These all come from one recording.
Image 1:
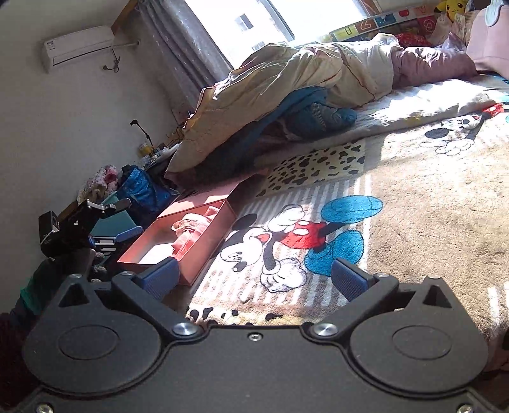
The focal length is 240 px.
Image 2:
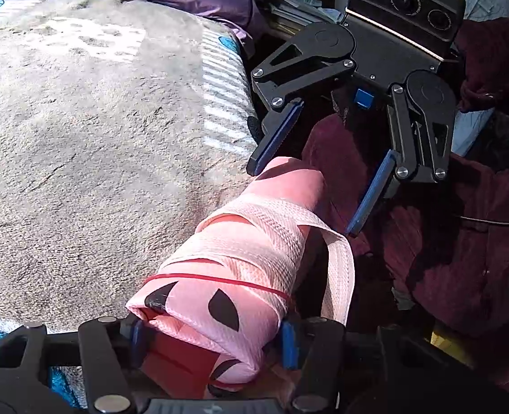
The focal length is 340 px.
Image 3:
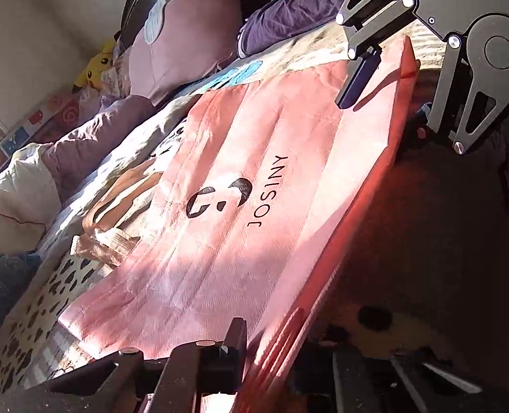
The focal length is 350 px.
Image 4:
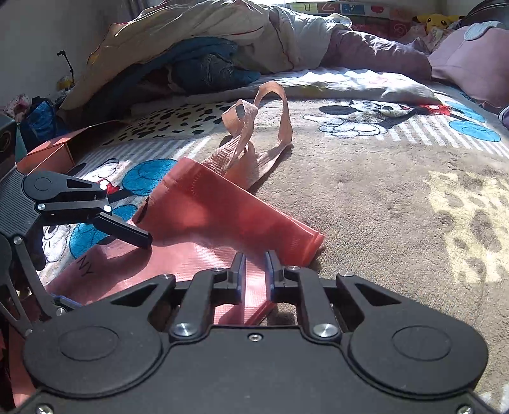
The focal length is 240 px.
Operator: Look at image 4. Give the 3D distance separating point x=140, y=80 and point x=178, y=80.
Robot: Measured point to point, point x=140, y=80 and point x=178, y=80 are 0.14 m apart.
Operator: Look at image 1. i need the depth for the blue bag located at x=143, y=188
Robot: Along the camera's viewing axis, the blue bag located at x=143, y=188 is 1.53 m out.
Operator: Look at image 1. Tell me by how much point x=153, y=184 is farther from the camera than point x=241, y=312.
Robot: Relative to the camera, point x=153, y=184 is deeper than point x=241, y=312 by 1.30 m.
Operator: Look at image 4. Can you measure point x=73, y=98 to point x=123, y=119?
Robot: The real-world distance between point x=73, y=98 and point x=123, y=119 is approximately 0.36 m.
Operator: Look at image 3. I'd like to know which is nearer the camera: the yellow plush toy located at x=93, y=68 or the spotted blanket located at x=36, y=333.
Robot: Checking the yellow plush toy located at x=93, y=68 against the spotted blanket located at x=36, y=333, the one with less depth is the spotted blanket.
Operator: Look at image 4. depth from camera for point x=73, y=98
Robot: Seen from the camera, point x=73, y=98 lies at a depth of 0.69 m.
